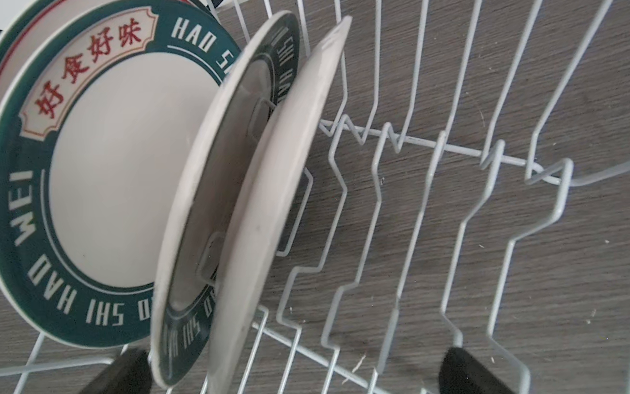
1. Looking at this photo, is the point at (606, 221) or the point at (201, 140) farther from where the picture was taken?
the point at (606, 221)
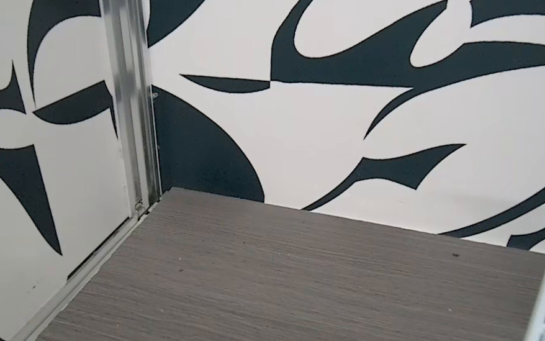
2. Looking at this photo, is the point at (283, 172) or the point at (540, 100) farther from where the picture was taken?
the point at (283, 172)
